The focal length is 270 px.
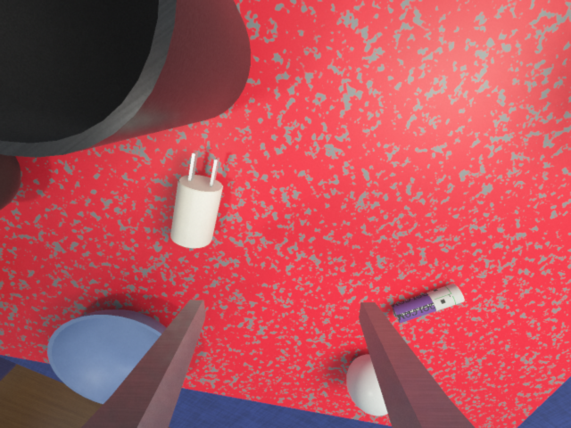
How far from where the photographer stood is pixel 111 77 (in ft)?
0.422

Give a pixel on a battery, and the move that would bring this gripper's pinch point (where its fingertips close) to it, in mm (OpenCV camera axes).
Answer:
(427, 303), offset (109, 25, 82)

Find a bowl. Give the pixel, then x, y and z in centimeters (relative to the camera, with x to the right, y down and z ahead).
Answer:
(101, 349), at (-15.6, 11.5, 22.6)

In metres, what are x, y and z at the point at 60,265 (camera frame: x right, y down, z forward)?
(-0.168, 0.038, 0.199)

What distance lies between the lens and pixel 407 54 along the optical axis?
0.148m

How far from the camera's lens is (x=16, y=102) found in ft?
0.244

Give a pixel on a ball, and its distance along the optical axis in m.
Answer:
(365, 386), 0.205 m

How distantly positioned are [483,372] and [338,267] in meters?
0.186

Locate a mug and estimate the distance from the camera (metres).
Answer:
(103, 61), 0.126 metres

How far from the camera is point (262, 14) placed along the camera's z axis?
0.140 m

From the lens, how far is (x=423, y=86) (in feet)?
0.505

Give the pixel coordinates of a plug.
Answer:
(195, 207)

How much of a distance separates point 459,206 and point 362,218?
67mm

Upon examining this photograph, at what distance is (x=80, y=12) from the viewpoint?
4.38 inches

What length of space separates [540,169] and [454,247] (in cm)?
7.1

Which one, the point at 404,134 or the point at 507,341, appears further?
the point at 507,341

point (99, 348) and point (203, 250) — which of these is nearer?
point (203, 250)

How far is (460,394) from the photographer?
0.856ft

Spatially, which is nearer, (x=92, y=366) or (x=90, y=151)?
(x=90, y=151)

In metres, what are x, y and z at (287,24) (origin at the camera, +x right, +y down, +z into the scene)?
(0.001, -0.101, 0.142)

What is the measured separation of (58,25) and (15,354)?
28.0 cm

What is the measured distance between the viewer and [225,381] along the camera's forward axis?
0.821 feet
